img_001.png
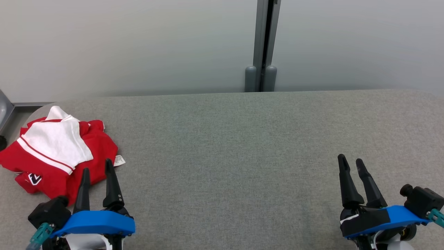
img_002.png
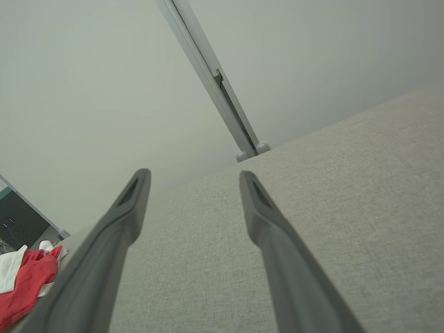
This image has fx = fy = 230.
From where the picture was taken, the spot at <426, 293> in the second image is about 159 millimeters away.
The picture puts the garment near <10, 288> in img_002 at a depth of 347 millimeters.
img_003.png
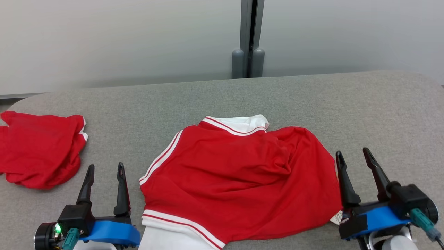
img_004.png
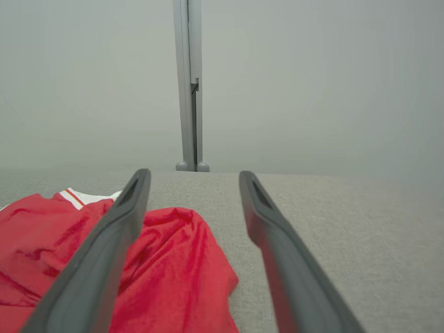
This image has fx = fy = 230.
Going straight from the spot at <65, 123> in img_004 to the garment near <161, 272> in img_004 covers 704 millimeters.
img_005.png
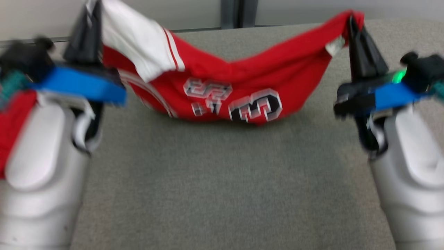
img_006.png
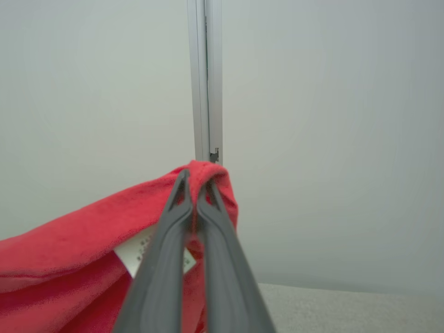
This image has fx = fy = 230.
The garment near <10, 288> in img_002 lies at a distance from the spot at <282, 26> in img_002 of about 786 millimeters.
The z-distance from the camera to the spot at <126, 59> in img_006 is 502 millimeters.
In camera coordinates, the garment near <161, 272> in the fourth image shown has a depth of 202 millimeters.
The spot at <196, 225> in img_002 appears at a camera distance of 327 millimeters.
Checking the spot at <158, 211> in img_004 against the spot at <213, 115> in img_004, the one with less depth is the spot at <158, 211> in img_004.
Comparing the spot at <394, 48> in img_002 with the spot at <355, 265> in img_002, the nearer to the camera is the spot at <355, 265> in img_002.
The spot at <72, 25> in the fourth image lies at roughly 551 millimeters from the camera.
